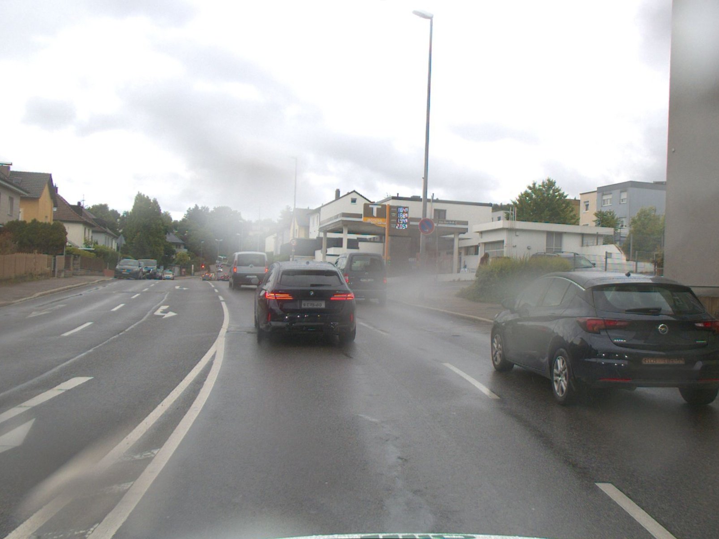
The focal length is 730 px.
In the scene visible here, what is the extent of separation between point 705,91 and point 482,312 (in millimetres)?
8213

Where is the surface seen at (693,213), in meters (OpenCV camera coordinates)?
(7.62, -1.22, 16.36)

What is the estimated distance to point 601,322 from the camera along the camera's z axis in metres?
7.24

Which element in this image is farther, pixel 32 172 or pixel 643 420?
pixel 32 172

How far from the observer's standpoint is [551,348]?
24.1 feet

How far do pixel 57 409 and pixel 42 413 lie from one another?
30cm

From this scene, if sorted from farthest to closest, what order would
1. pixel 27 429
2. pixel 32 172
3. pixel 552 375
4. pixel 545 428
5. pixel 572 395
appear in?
1. pixel 32 172
2. pixel 552 375
3. pixel 572 395
4. pixel 545 428
5. pixel 27 429

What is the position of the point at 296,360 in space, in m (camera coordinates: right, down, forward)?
(-1.09, 1.51, 12.71)

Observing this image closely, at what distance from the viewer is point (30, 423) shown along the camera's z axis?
681 centimetres

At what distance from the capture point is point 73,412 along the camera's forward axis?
7333 mm

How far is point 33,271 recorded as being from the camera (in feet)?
120

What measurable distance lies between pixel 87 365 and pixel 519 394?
19.6ft

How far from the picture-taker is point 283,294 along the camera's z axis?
12.8 metres

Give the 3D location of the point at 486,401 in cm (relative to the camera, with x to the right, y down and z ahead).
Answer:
(140, 139, 796)

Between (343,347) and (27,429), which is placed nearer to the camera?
(27,429)

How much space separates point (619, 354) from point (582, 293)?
1.08 m

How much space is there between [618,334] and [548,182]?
65.8m

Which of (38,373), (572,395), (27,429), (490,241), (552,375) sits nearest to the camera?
(27,429)

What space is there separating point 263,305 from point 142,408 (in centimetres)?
545

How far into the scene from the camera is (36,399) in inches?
315

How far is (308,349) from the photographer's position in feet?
41.7

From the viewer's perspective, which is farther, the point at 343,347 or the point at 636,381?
the point at 343,347

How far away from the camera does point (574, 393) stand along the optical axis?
25.3 ft
